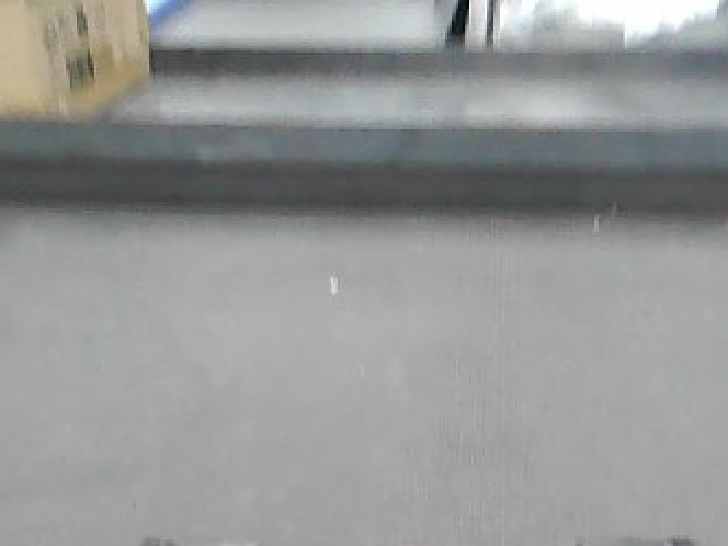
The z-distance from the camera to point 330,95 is 101.0 centimeters.
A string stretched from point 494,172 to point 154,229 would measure 26.3 centimeters.
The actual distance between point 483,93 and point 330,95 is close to 14.1 centimeters.
